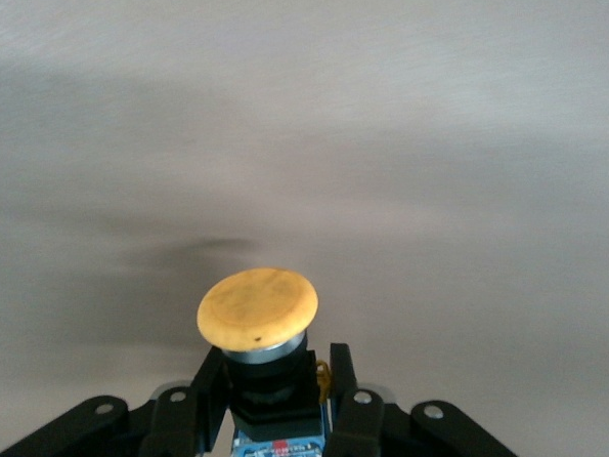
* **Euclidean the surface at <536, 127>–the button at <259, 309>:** 145 mm
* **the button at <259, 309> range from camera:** 122 mm
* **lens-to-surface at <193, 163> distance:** 164 mm
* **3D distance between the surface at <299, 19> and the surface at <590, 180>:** 151 mm
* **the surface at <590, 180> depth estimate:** 184 mm
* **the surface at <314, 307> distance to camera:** 128 mm
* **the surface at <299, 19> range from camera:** 151 mm
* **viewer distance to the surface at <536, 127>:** 174 mm
